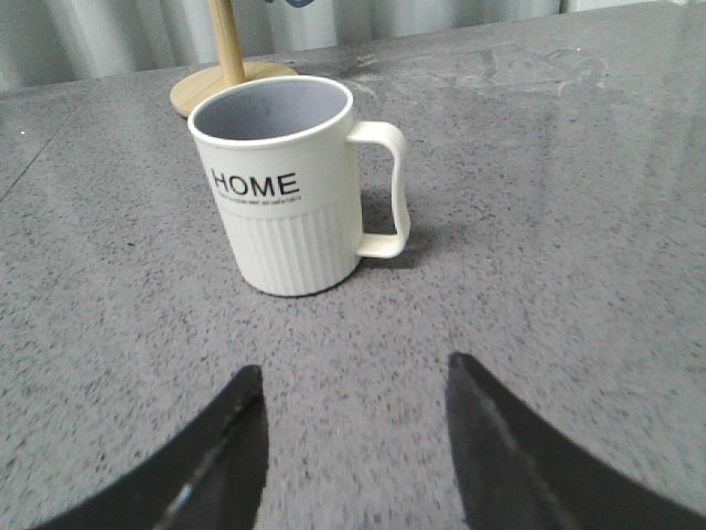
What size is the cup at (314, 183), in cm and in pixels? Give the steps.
Real size ≈ 11.7 cm
Edges: (276, 77), (347, 276)
Size in the image = √((347 − 276)² + (276 − 77)²) = 211 px
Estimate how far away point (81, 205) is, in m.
0.406
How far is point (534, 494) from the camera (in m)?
0.066
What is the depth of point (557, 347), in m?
0.256
